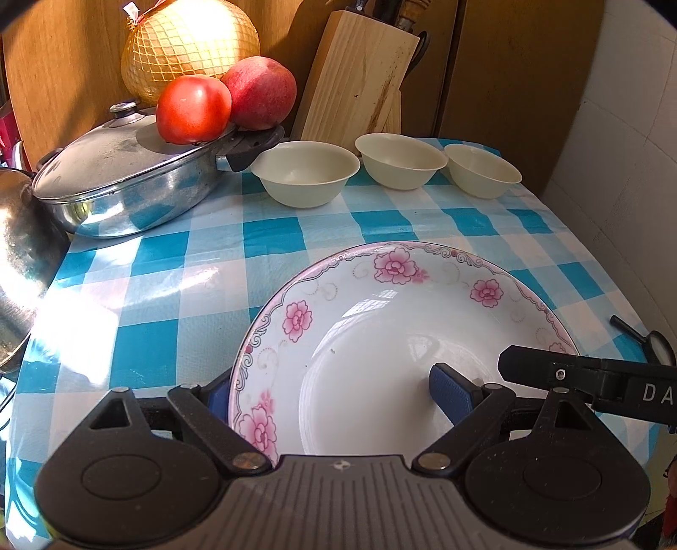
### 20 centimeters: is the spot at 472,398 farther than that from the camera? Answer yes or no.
no

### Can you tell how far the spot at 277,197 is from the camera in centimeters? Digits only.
30.9

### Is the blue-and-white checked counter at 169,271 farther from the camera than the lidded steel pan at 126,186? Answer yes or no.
yes

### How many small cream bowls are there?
There are three small cream bowls.

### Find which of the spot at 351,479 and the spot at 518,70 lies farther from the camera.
spot at 518,70

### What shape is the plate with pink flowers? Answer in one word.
Round

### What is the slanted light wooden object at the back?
It is a knife block.

